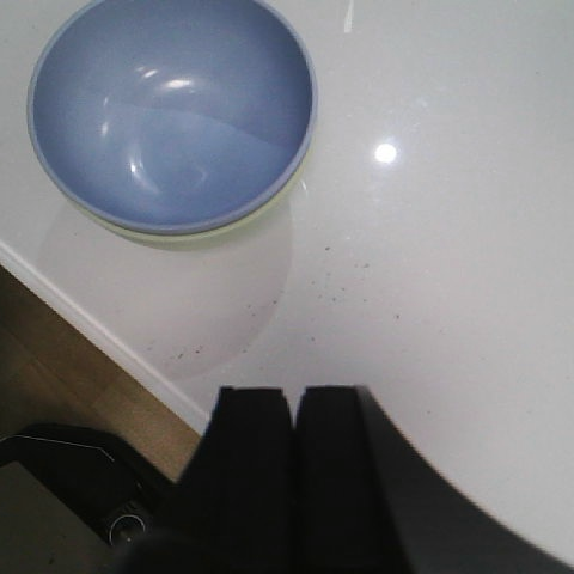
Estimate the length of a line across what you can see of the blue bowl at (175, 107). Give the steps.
Real span ~ 13.3 cm
Opposite edges: (29, 117), (310, 117)
Span in pixels = 310 - 29 = 281 px
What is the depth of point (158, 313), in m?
0.32
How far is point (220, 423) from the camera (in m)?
0.10
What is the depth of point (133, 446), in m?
1.05
